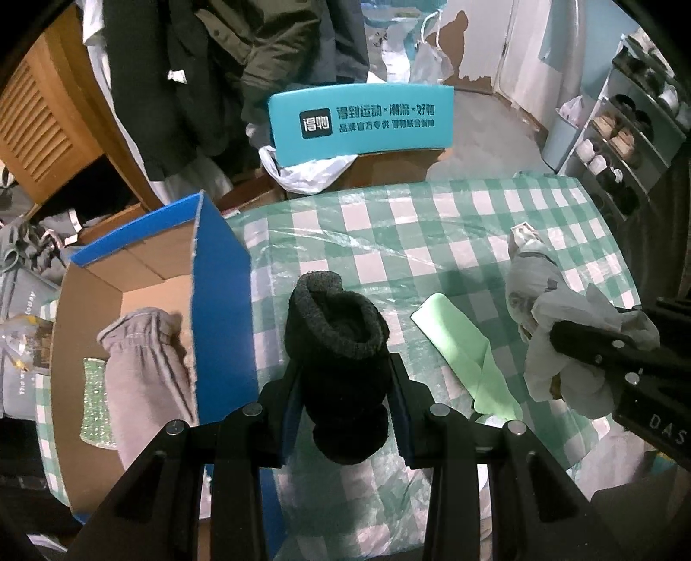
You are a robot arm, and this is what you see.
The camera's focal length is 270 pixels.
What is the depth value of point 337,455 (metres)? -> 0.112 metres
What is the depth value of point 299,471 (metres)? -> 0.195 metres
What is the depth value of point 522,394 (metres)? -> 0.225 metres
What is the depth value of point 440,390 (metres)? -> 0.236 metres
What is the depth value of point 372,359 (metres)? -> 0.090 metres
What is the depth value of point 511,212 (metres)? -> 0.313 metres
